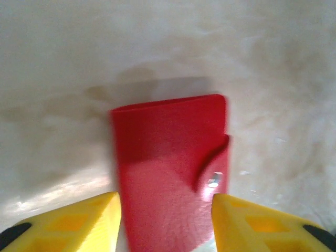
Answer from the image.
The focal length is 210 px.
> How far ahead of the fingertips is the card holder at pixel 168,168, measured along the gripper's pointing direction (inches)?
1.1 inches
